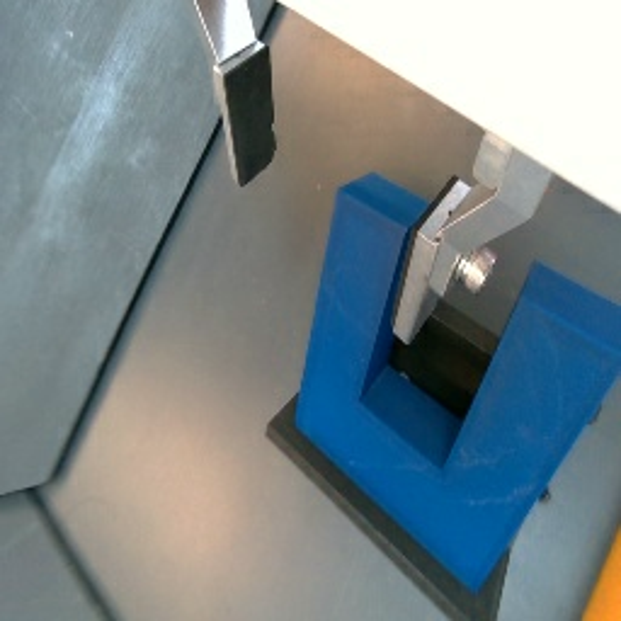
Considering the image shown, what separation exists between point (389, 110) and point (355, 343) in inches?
5.72

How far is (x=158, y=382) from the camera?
0.896 feet

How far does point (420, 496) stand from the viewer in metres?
0.16

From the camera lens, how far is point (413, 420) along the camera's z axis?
168 millimetres

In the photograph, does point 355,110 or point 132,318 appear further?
point 132,318

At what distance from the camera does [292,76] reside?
0.28 metres

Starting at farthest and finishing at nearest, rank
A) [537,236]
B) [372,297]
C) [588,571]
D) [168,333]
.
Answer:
[168,333] > [537,236] > [588,571] > [372,297]

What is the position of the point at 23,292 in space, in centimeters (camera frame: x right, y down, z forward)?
(-19.7, -0.9, 26.3)

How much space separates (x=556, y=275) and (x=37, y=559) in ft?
1.10

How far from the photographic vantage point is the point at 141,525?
25.7 centimetres

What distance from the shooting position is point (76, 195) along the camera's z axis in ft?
0.87

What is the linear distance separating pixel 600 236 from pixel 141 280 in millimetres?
294

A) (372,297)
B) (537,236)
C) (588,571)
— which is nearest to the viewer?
(372,297)

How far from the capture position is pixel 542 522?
18.1 cm

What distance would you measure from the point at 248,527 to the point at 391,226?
0.17 metres

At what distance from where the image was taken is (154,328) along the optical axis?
0.929ft

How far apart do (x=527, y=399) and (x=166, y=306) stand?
239mm

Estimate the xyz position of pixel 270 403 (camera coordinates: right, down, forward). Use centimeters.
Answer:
(-2.1, 4.5, 24.1)

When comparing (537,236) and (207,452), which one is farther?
(207,452)

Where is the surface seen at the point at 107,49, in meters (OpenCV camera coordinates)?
(-0.137, -0.137, 0.262)

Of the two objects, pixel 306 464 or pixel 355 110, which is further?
pixel 355 110

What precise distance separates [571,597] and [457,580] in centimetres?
5.8

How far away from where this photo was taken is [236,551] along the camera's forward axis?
23.1cm
